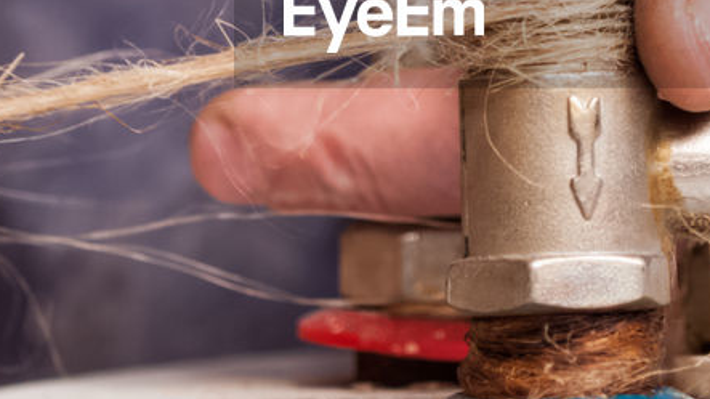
sensor-to-chrome-plated fitting at x=624, y=183 distance - 0.34 metres
camera-to-spot at x=669, y=103 distance - 0.35 metres
Distance (the red rubber gasket at x=387, y=335, the chrome-plated fitting at x=624, y=183) - 0.08 metres
estimated depth of the red rubber gasket at x=387, y=335 - 0.40 metres
